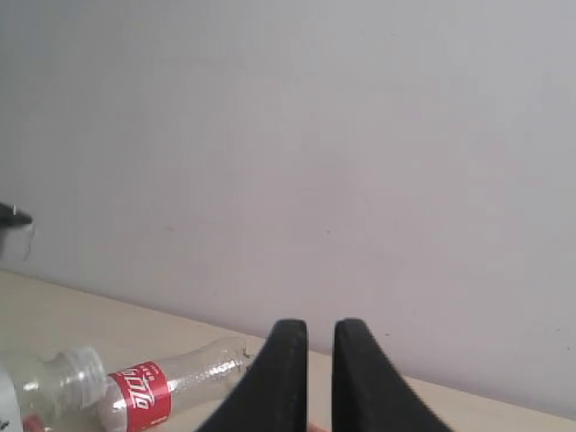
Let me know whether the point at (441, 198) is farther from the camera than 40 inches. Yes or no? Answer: no
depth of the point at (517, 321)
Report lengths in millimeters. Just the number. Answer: 672
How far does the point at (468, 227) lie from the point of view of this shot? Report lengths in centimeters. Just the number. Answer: 66.2
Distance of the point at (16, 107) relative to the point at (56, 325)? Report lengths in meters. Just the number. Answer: 0.316
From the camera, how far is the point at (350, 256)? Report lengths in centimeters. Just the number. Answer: 72.3
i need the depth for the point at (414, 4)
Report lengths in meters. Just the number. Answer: 0.620
